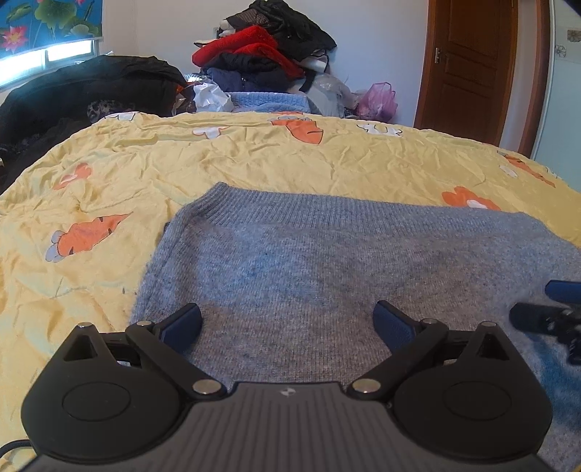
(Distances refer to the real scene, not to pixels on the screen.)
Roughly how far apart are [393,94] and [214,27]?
1.688 meters

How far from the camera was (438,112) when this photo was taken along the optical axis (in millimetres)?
1927

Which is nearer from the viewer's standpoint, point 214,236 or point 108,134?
point 214,236

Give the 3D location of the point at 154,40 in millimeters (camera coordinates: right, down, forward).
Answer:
(-1338, -2022, 1927)

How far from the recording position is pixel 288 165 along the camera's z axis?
1.120 feet

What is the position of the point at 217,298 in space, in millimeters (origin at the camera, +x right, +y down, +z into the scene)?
(-44, 36, 163)

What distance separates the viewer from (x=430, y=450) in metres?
0.035

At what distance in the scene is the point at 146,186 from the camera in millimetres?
284

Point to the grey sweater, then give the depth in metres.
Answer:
(327,261), 0.193 metres

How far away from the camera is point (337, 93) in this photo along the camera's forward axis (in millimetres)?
1673

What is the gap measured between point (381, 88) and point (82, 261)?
6.913 feet

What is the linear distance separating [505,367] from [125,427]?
0.320ft

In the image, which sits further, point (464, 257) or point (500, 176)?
point (500, 176)

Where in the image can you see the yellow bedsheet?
(291, 160)

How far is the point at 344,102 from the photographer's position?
1757mm

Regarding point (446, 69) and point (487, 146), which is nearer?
point (487, 146)

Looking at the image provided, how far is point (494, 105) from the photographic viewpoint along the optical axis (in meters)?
1.719

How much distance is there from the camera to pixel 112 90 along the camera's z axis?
541mm

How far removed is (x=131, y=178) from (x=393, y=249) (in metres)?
0.313
